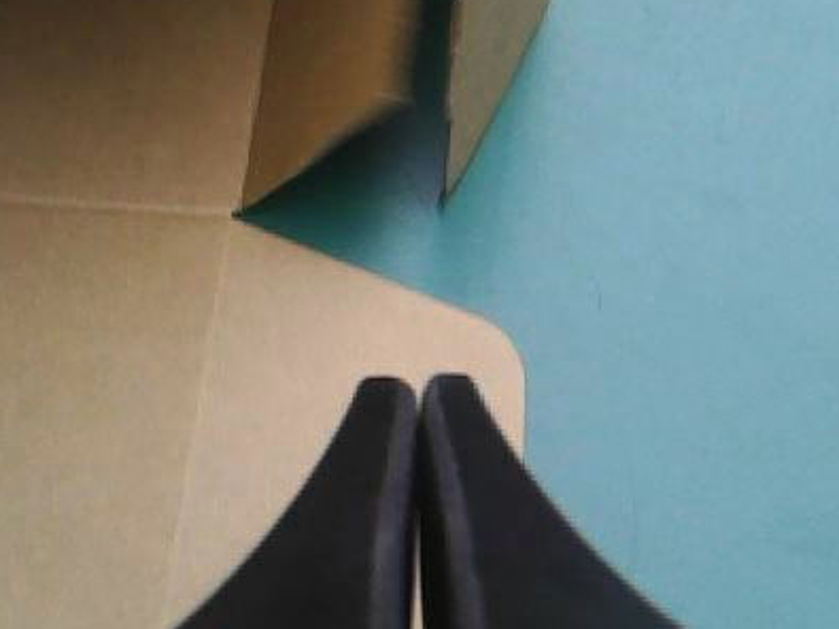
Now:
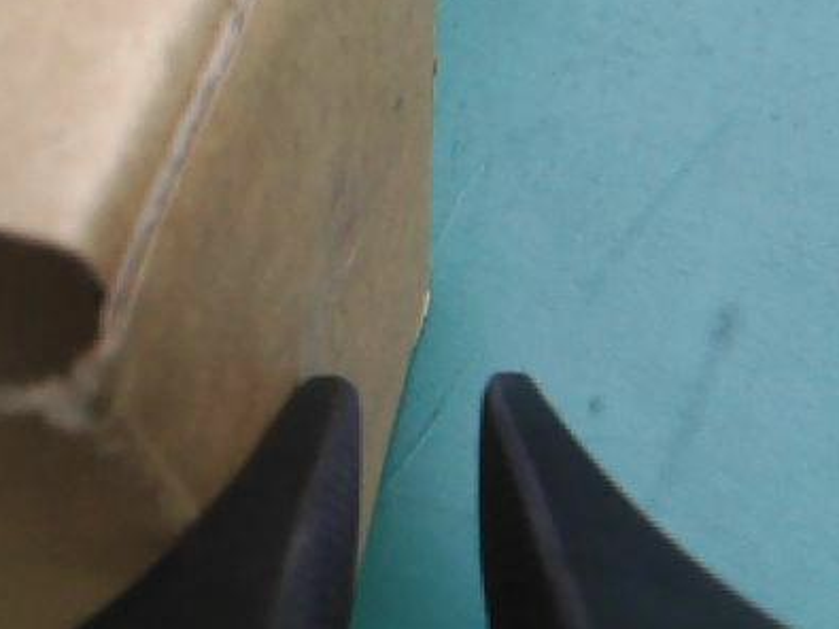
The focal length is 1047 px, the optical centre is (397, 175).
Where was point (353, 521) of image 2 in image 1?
on the gripper
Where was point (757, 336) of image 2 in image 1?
out of view
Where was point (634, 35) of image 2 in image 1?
out of view
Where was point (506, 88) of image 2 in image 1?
out of view
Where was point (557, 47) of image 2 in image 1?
out of view
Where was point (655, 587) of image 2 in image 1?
on the gripper
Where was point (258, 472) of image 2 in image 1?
on the gripper
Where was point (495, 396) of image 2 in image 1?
on the gripper
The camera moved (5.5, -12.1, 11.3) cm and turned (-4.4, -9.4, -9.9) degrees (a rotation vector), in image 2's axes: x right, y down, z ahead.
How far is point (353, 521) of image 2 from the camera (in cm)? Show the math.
In image 1: it moves with the camera, so can't triangulate
Depth by eye: about 11.1 cm
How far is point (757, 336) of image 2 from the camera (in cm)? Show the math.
In image 1: out of view, so can't triangulate
Depth by eye: about 25.6 cm
